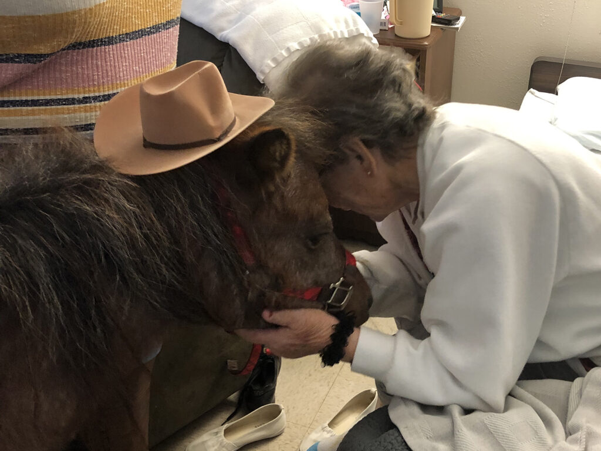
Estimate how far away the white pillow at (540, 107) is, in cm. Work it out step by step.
Edges: (520, 104), (555, 115)
True span: about 13.6 cm
Span in pixels = sqrt((555 - 520)^2 + (115 - 104)^2) = 37 px
Focal length: about 560 px
Depth = focal length * true span / span in pixels = 560 * 13.6 / 37 = 205.8 cm
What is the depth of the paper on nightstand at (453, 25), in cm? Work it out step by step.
Edges: (431, 25), (465, 18)
True span: about 13.5 cm
Span in pixels = sqrt((465 - 431)^2 + (25 - 18)^2) = 35 px
Depth = focal length * true span / span in pixels = 560 * 13.5 / 35 = 216.0 cm
